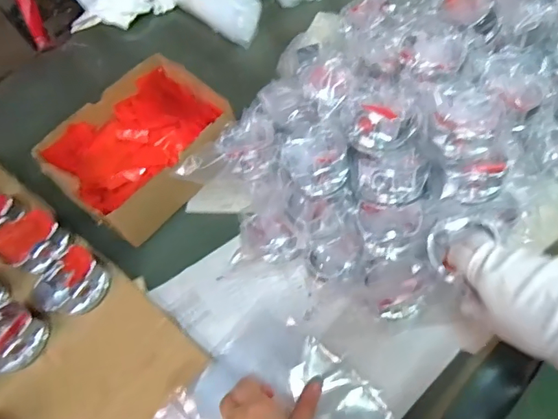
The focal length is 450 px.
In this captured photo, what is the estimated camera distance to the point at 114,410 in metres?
0.520

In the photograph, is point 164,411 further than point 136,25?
No

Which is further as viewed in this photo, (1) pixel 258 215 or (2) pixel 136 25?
(2) pixel 136 25

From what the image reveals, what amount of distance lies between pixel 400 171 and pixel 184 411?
1.084ft

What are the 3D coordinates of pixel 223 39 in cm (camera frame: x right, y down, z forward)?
(-8.7, -27.5, 72.1)

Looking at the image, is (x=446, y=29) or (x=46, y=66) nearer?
(x=446, y=29)

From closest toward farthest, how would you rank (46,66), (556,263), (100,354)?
(556,263)
(100,354)
(46,66)

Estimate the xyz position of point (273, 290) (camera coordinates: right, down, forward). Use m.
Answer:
(-0.004, 0.095, 0.541)

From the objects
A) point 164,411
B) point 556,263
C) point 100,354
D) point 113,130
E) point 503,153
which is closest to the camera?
point 556,263

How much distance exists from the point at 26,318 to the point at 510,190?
1.792ft

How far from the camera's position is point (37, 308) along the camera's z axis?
0.552 m

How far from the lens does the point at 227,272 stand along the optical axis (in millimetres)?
563

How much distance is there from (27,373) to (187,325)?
174 millimetres

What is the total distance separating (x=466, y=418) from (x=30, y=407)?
1.521 feet

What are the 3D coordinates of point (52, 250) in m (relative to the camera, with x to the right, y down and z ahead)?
(-0.264, 0.046, 0.576)

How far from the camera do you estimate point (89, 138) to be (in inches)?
24.23

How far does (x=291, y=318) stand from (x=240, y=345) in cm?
6.2

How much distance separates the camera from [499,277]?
14.50 inches

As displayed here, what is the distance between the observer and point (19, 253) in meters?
0.582

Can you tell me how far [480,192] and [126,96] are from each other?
0.473 m

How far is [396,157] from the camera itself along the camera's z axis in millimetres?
461

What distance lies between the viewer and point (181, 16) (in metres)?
0.765

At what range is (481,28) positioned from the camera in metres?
0.463
